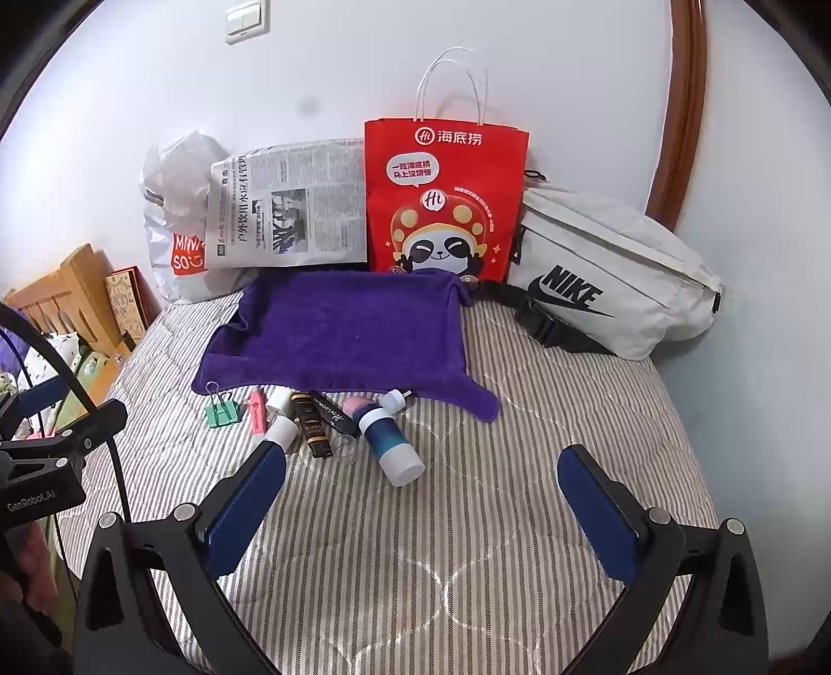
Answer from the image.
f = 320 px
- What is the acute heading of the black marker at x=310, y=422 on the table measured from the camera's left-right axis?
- 61 degrees
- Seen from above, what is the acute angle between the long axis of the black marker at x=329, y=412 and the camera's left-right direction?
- 42 degrees
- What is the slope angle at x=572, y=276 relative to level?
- 79 degrees
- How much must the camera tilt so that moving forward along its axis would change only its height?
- 49 degrees
